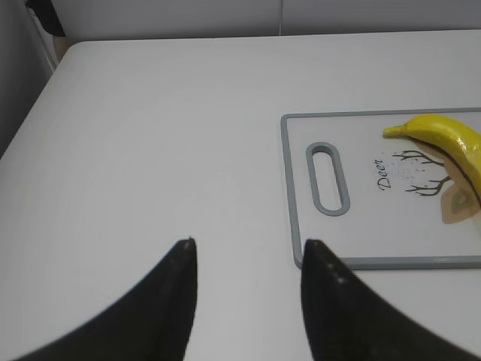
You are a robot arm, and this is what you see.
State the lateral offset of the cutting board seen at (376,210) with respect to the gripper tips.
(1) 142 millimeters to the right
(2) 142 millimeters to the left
1
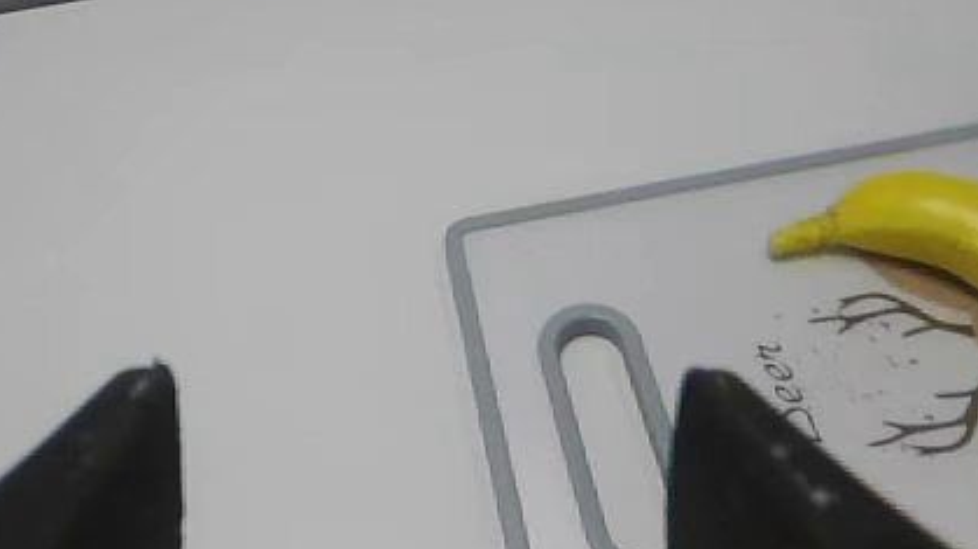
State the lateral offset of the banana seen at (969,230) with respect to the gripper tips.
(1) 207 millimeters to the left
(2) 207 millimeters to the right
2
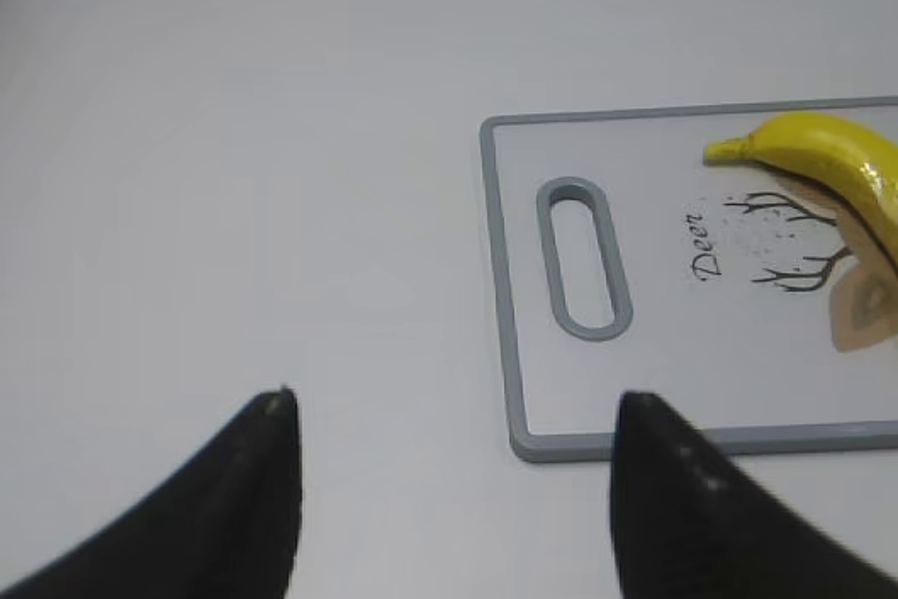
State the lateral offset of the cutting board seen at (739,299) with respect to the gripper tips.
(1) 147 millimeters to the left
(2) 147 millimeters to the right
2
